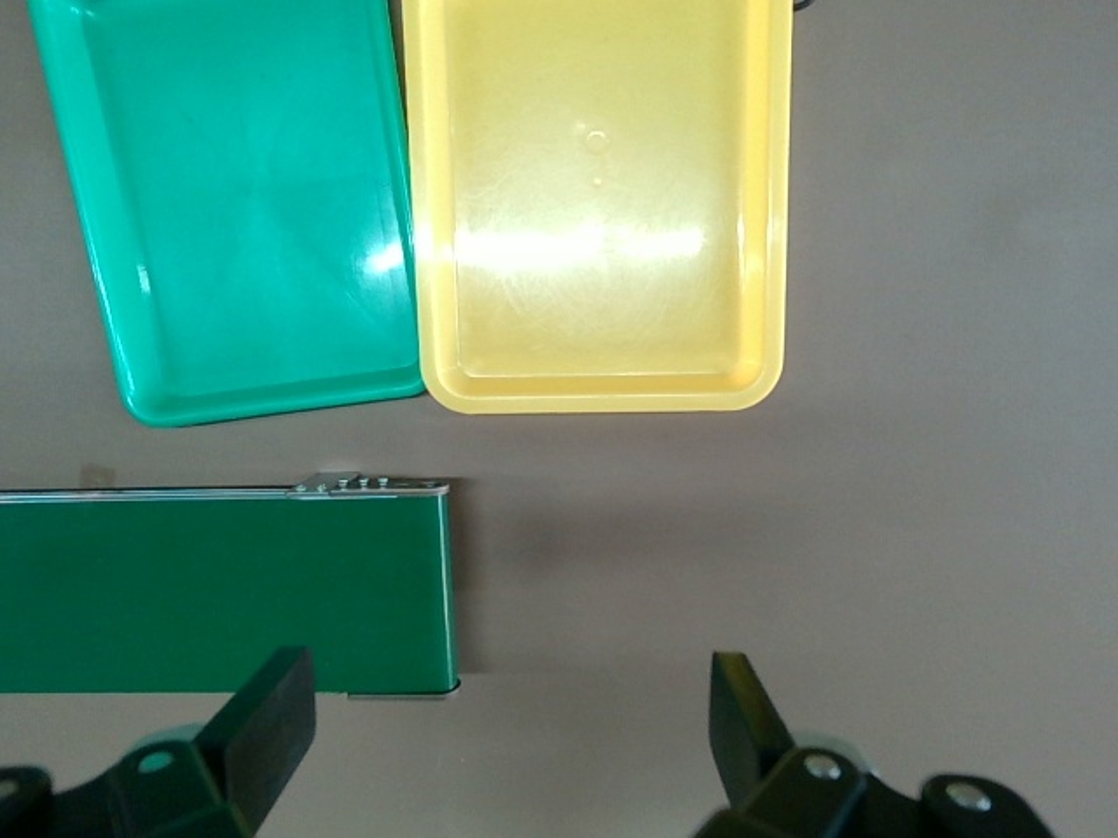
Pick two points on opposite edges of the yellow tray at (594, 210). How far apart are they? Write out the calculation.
Real span ~ 26.4 cm
Opposite edges: (414, 207), (786, 207)
Span in the image = 786 - 414 = 372 px
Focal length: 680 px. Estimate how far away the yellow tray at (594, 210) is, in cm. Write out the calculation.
Distance from the camera = focal length * real span / span in the image = 680 * 26.4 / 372 = 48.3 cm
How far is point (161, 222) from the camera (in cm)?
51.9
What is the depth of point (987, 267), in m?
0.499
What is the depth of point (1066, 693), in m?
0.548
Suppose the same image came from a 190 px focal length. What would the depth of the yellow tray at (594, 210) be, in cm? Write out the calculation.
Distance from the camera = focal length * real span / span in the image = 190 * 26.4 / 372 = 13.5 cm
